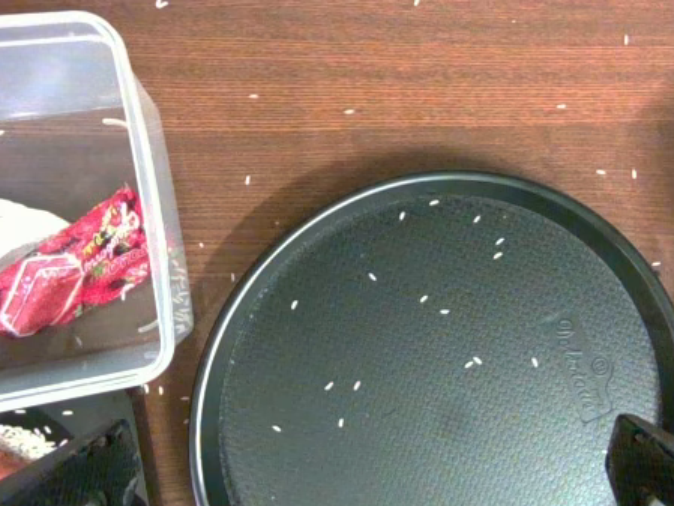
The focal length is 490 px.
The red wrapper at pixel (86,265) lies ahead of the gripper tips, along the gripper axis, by 21.5 cm.
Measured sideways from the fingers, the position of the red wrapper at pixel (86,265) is 18.9 cm left.
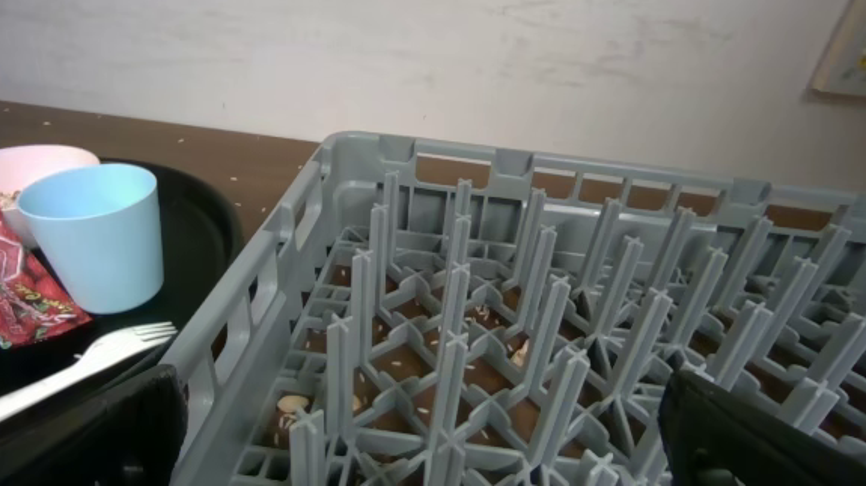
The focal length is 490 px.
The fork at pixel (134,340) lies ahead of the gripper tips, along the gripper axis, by 17.2 cm.
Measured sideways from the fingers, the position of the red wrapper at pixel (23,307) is 25.1 cm left.
